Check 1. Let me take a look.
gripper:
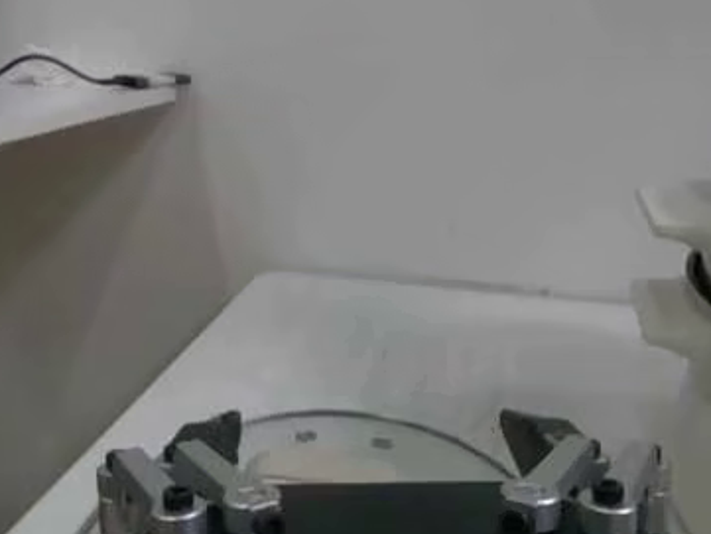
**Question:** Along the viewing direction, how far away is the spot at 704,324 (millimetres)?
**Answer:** 338 millimeters

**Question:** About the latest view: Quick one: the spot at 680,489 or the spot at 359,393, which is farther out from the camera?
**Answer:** the spot at 359,393

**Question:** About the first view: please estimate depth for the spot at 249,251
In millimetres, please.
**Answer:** 791 millimeters

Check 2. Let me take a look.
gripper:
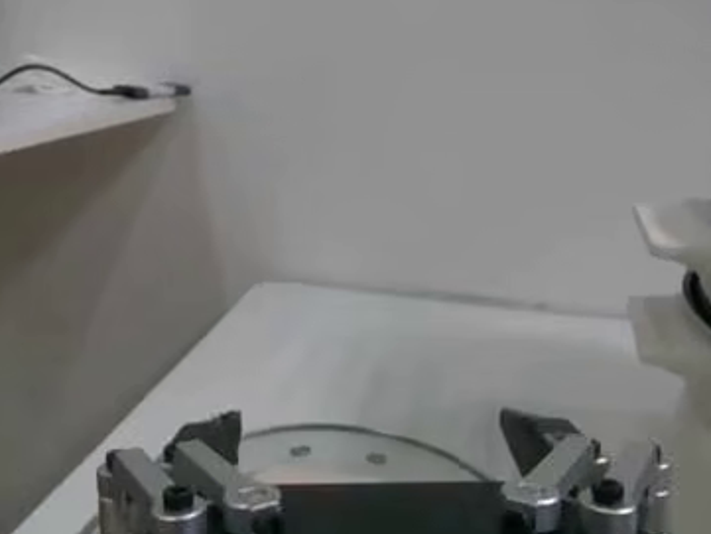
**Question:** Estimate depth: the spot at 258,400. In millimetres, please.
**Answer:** 530 millimeters

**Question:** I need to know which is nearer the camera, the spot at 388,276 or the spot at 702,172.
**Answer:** the spot at 702,172

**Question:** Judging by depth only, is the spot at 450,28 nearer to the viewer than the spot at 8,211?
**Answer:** yep

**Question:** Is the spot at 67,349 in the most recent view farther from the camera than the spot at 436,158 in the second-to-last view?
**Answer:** yep

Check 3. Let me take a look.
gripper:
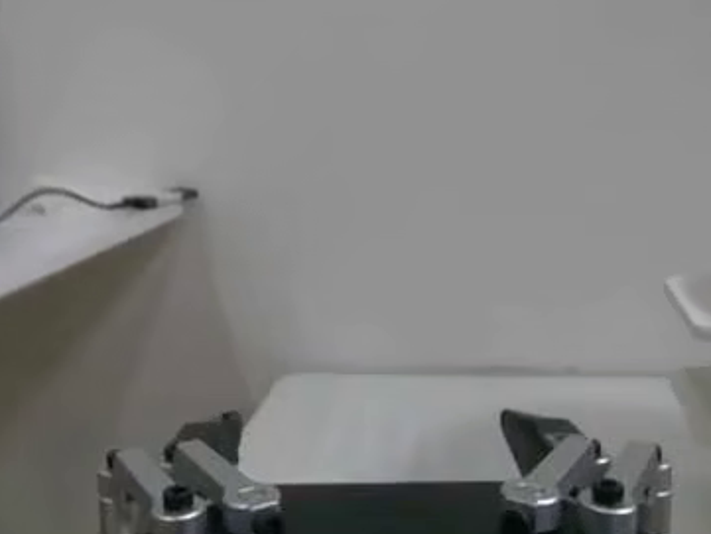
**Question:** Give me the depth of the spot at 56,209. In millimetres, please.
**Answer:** 732 millimeters

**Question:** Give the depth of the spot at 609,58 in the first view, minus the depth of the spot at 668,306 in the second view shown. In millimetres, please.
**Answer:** 238 millimeters

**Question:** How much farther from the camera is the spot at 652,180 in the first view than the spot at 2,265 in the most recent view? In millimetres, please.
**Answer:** 163 millimeters

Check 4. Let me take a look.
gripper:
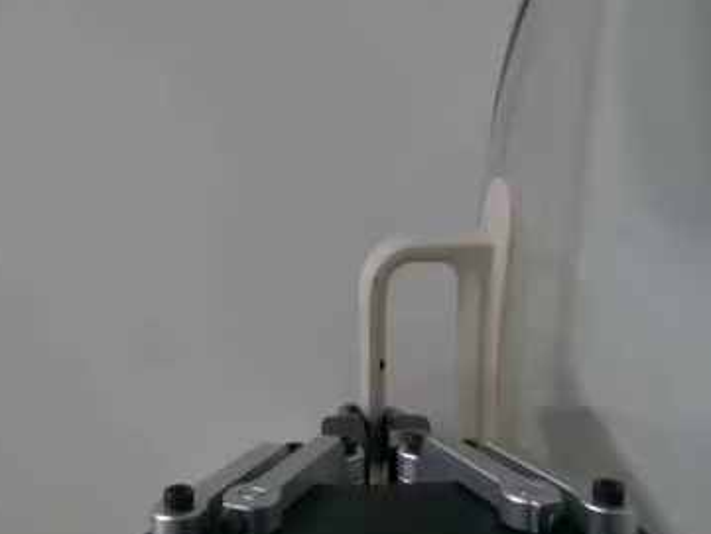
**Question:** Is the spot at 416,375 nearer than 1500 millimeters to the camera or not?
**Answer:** yep

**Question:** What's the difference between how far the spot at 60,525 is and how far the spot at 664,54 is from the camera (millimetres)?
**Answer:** 316 millimeters

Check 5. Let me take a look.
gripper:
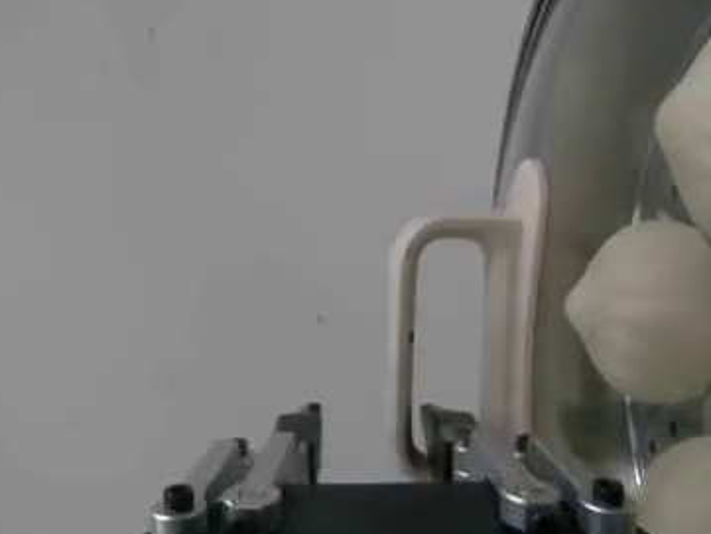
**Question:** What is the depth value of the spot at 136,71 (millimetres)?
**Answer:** 502 millimeters

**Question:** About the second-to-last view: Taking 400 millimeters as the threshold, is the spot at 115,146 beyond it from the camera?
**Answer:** yep

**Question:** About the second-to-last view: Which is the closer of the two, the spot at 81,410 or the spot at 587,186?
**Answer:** the spot at 587,186

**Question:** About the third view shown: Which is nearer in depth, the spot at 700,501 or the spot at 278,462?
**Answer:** the spot at 700,501

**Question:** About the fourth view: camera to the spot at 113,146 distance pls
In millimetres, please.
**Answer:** 627 millimeters

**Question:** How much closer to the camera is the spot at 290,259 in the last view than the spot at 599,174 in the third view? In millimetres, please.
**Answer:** 118 millimeters

